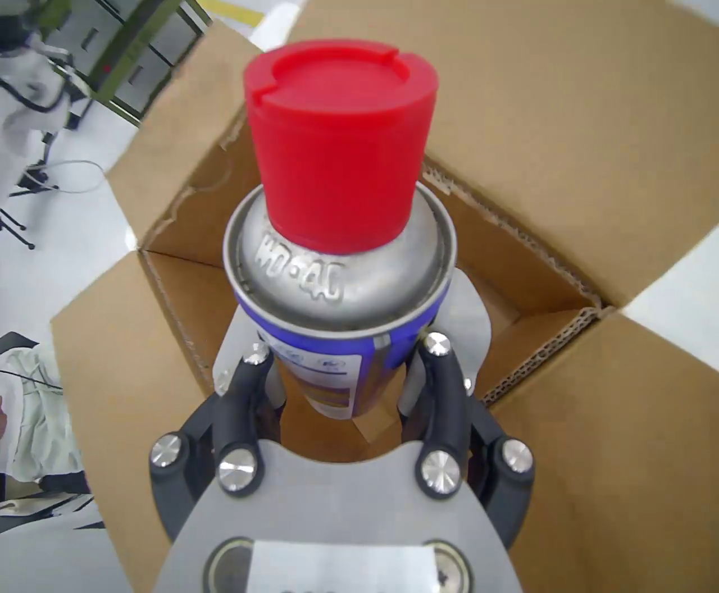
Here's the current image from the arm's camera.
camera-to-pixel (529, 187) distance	12.6 centimetres.
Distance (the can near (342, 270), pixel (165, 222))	27.9 centimetres.
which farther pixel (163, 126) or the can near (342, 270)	Pixel (163, 126).
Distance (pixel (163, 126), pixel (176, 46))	163.5 centimetres.
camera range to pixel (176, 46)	127.8 centimetres.
